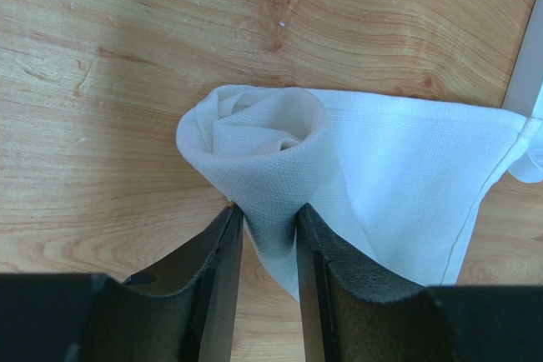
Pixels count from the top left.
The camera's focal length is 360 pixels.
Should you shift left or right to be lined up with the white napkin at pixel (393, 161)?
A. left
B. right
B
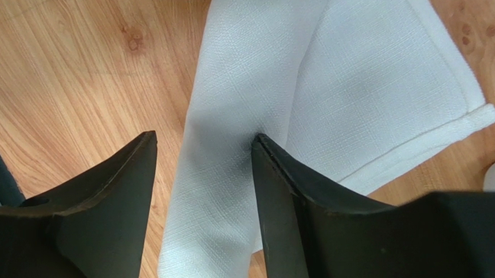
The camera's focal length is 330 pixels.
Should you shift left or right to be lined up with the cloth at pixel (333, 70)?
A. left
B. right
B
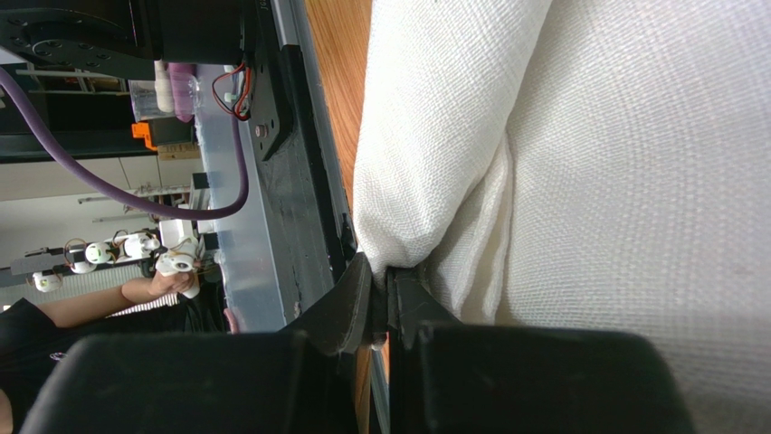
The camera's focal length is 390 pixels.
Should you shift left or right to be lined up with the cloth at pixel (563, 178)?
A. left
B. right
B
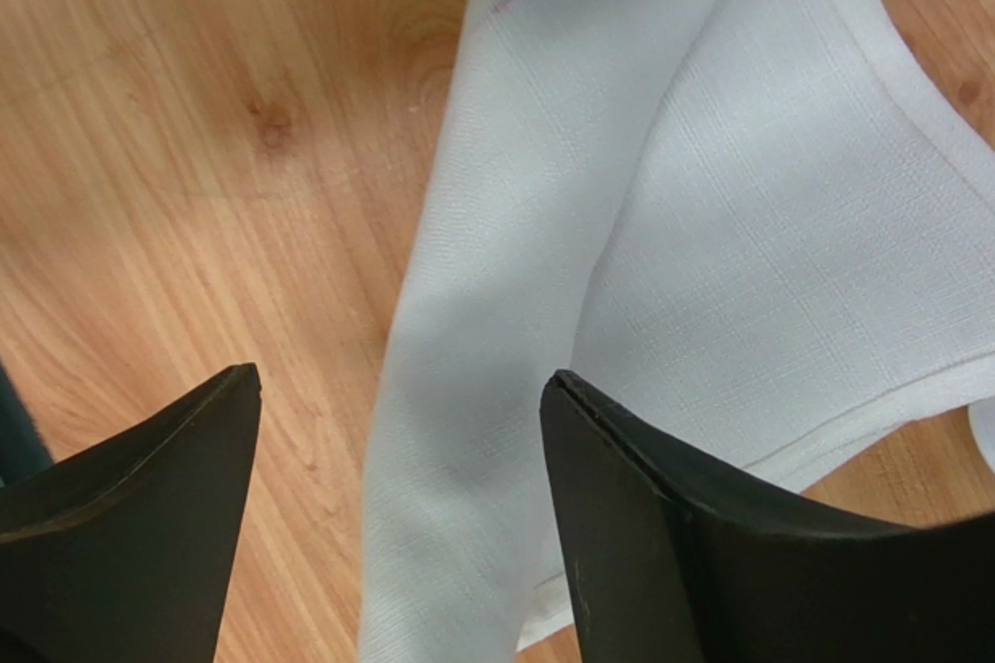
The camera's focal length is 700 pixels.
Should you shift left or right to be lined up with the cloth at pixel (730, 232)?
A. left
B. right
B
